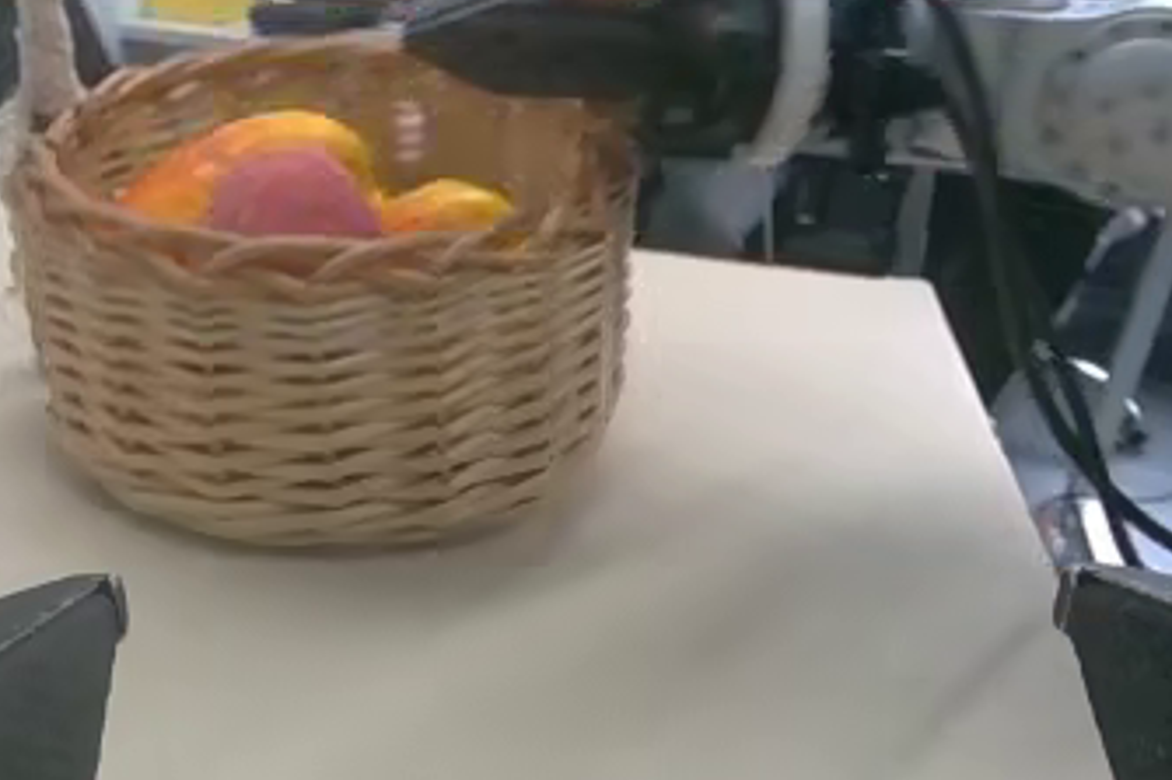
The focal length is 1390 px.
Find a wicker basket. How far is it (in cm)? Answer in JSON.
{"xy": [393, 390], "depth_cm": 37.1}
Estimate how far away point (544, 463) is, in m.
0.416
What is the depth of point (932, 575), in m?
0.428
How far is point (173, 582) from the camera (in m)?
0.377
